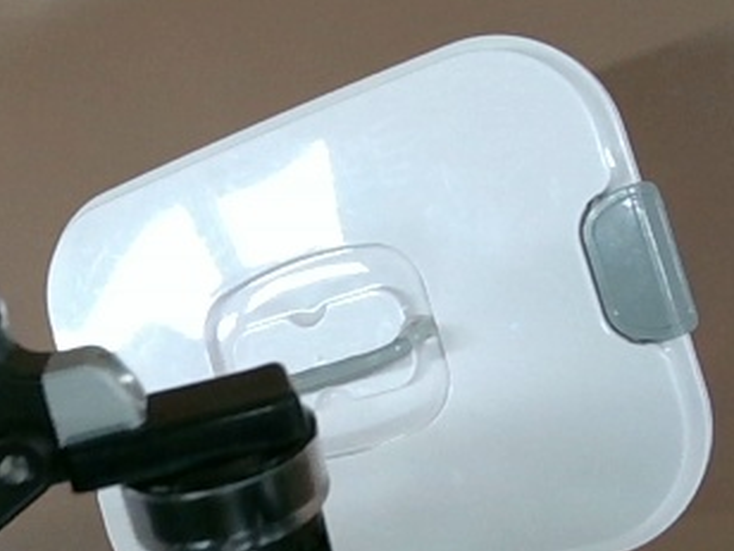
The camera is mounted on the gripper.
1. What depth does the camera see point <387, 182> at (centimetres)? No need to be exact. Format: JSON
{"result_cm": 43}
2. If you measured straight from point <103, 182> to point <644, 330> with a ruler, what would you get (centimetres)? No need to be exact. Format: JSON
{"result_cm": 44}
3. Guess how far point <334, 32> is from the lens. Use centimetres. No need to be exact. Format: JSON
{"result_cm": 60}
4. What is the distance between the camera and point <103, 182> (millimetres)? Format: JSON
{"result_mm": 683}
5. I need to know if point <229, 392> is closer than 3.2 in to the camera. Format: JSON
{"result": false}
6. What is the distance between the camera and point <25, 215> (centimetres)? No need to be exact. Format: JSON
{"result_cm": 72}
